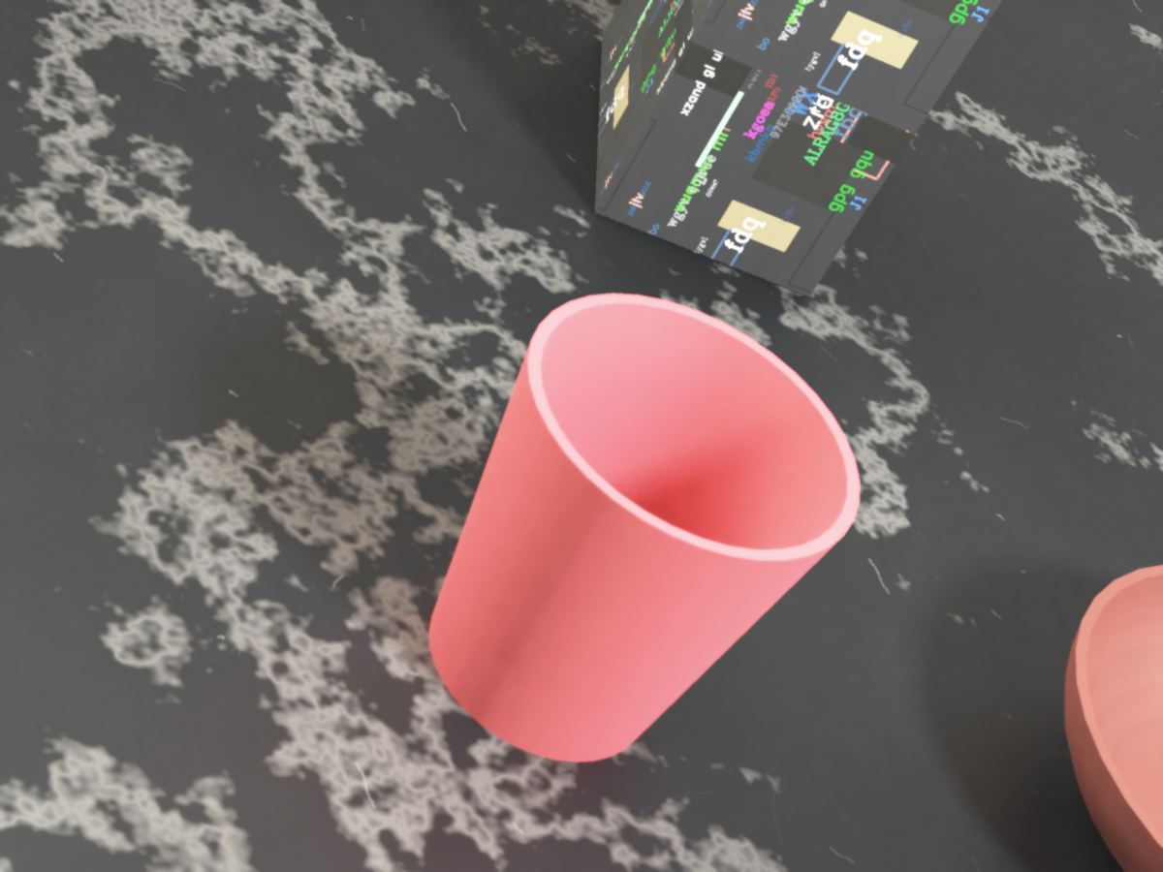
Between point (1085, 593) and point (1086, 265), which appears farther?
point (1086, 265)

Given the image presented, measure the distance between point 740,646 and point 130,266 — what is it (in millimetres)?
176

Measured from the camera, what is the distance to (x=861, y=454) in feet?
2.438

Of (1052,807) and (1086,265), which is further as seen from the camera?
(1086,265)

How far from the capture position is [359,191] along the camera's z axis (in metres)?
0.729

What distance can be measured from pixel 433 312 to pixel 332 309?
3.0cm

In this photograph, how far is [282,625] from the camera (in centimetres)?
59.9

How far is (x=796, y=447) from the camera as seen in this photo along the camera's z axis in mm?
605

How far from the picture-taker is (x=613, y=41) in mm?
825

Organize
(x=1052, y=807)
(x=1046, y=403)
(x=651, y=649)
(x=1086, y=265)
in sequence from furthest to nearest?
(x=1086, y=265), (x=1046, y=403), (x=1052, y=807), (x=651, y=649)

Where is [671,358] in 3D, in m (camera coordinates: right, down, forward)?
(0.020, -0.017, 0.611)

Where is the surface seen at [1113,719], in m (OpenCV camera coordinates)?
(0.136, 0.072, 0.691)

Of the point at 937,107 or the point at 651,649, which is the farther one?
the point at 937,107

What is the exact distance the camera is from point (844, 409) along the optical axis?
0.756m

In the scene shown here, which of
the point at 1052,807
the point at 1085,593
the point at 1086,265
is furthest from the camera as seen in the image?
the point at 1086,265

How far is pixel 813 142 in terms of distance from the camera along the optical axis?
0.753 meters

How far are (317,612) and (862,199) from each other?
236mm

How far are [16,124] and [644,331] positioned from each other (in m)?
0.185

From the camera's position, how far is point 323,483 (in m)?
0.638

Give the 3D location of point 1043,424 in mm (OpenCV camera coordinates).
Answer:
(135, -3, 795)

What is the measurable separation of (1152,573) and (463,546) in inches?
7.82

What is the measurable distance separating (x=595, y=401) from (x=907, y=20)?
17.6 centimetres

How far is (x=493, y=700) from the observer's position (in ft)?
1.959
